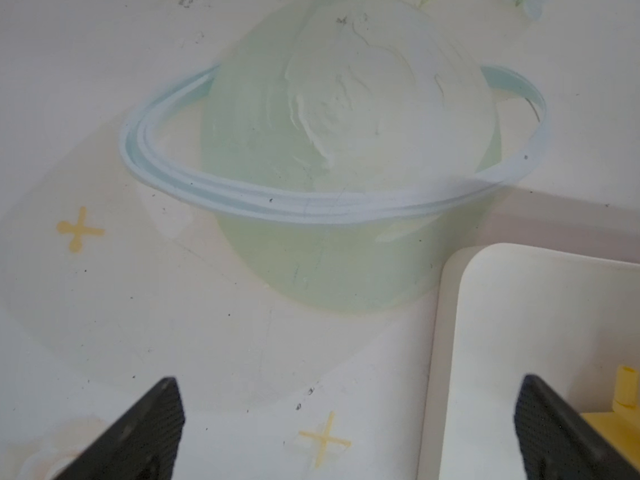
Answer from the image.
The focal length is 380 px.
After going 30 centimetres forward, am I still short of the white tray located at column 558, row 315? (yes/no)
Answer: no
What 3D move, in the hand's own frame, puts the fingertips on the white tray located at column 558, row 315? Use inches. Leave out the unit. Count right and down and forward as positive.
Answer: 5.6, 4.2, 5.3
